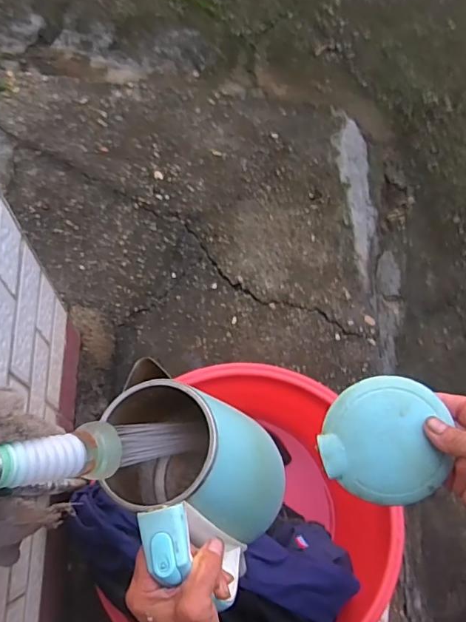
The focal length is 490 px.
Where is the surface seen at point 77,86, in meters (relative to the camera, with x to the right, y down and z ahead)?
(-0.447, -0.620, 1.460)

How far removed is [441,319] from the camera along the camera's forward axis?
1388 mm

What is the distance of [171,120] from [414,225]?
75.9 cm

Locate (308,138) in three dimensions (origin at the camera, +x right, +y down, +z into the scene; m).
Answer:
(0.208, -0.473, 1.485)

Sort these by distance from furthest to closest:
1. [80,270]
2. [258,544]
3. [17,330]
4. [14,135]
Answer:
[14,135] → [80,270] → [258,544] → [17,330]

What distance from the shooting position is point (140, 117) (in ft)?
4.80

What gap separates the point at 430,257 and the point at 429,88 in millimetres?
599

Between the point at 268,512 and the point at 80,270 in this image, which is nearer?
the point at 268,512

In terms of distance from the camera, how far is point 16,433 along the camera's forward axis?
269 millimetres

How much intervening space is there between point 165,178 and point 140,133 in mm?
166

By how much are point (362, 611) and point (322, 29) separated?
166.8cm

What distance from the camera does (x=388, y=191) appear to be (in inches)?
61.23

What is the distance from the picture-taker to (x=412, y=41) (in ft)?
5.58

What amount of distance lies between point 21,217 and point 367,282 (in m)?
0.91

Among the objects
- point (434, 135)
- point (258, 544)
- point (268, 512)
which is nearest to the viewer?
point (268, 512)

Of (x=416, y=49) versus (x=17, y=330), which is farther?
(x=416, y=49)

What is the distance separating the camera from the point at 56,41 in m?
1.65

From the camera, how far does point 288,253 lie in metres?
1.31

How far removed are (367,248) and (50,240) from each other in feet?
2.76

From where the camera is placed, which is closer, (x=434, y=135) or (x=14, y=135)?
(x=14, y=135)

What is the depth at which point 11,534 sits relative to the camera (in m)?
0.37

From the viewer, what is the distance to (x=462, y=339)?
1364 mm

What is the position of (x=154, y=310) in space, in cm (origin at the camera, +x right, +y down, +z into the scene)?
(-19.7, 0.6, 121.7)
